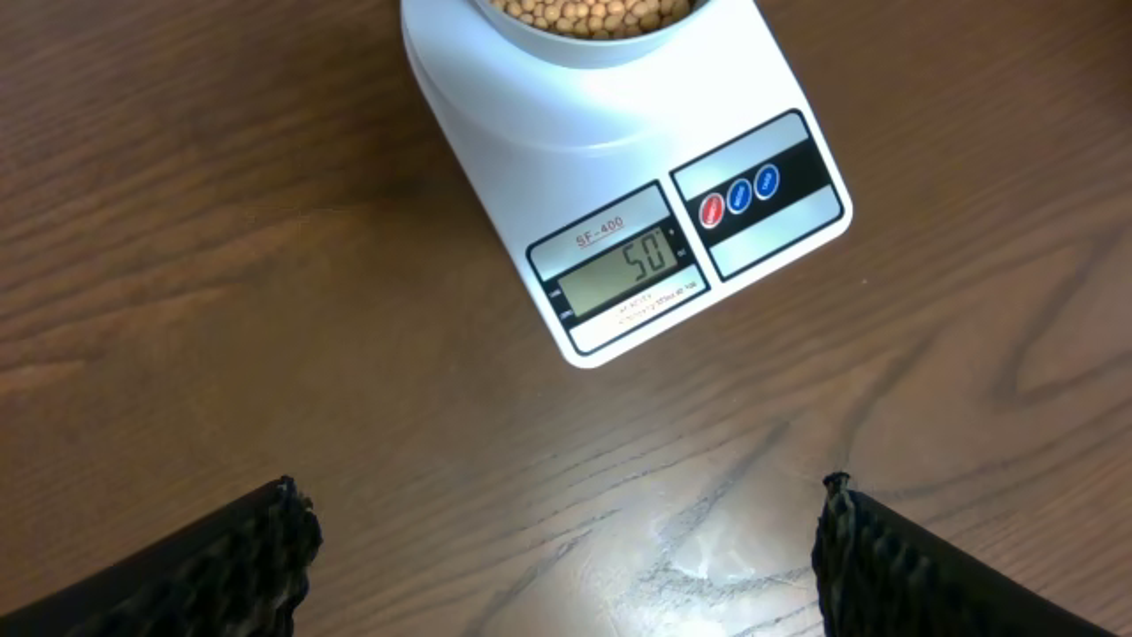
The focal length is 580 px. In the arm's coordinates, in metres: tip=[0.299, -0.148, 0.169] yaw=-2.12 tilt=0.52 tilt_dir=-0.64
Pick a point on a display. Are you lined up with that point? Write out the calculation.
Display: pixel (639, 259)
Spot straight below the gripper: (548, 416)
Error right in the picture ≈ 0.039 m
Error up in the picture ≈ 0.072 m
Picture right, in the arm's axes = (cos(yaw), sin(yaw)) = (cos(-2.12), sin(-2.12)) = (-0.522, -0.853)
Picture up, in the arm's axes = (-sin(yaw), cos(yaw)) = (0.853, -0.522)
Move = error right * picture right + error up * picture up = 0.039 * (-0.522, -0.853) + 0.072 * (0.853, -0.522) = (0.041, -0.071) m
New position = tip + move = (0.299, -0.148) + (0.041, -0.071) = (0.340, -0.219) m
Length of the move = sqrt(0.041^2 + (-0.071)^2) = 0.082 m
Lined up (within 0.02 m)? 0.082 >= 0.02, so no
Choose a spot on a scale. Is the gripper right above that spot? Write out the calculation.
Scale: pixel (650, 167)
Spot straight below the gripper: (548, 416)
Error right in the picture ≈ 0.043 m
Error up in the picture ≈ 0.112 m
Picture right, in the arm's axes = (cos(yaw), sin(yaw)) = (cos(-2.12), sin(-2.12)) = (-0.522, -0.853)
Picture up, in the arm's axes = (-sin(yaw), cos(yaw)) = (0.853, -0.522)
Move = error right * picture right + error up * picture up = 0.043 * (-0.522, -0.853) + 0.112 * (0.853, -0.522) = (0.073, -0.095) m
New position = tip + move = (0.299, -0.148) + (0.073, -0.095) = (0.372, -0.243) m
Length of the move = sqrt(0.073^2 + (-0.095)^2) = 0.120 m
Lined up (within 0.02 m)? 0.120 >= 0.02, so no
